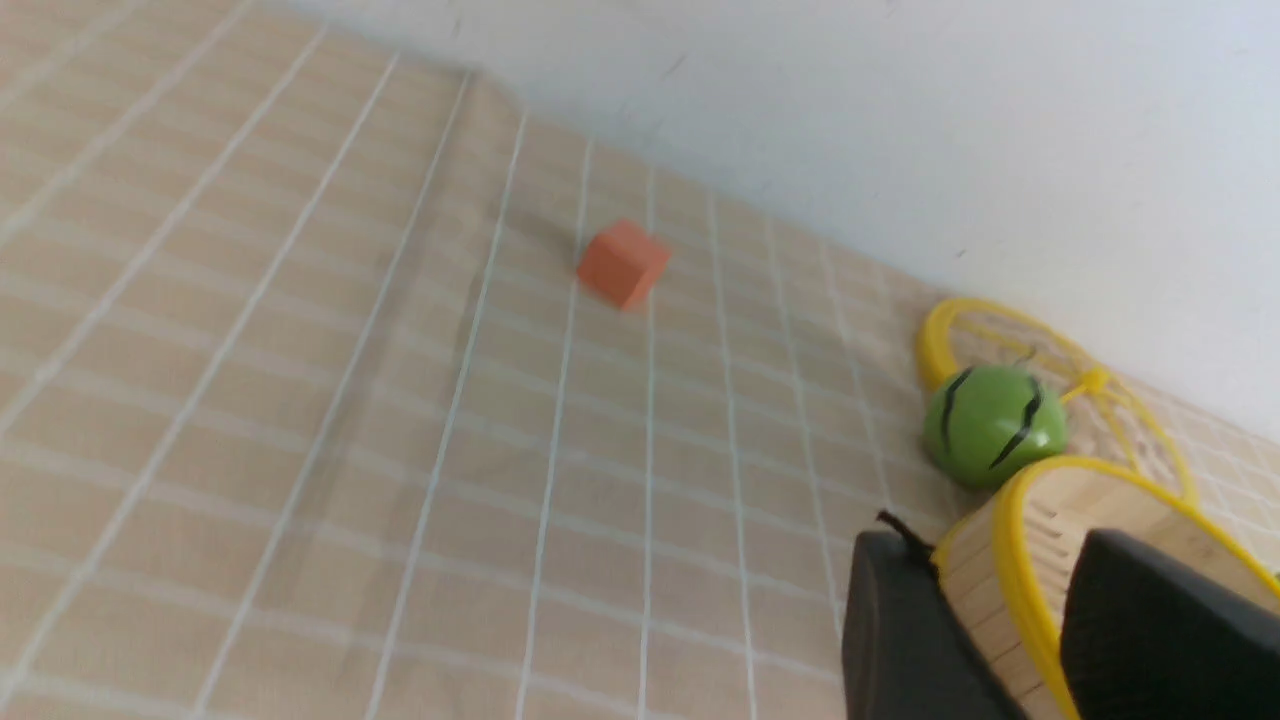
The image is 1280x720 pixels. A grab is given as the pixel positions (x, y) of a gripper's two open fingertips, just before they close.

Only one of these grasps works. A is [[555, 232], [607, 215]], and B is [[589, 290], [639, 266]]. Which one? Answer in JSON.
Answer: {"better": "B", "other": "misses"}

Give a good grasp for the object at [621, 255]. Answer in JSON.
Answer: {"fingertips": [[579, 248], [656, 311]]}

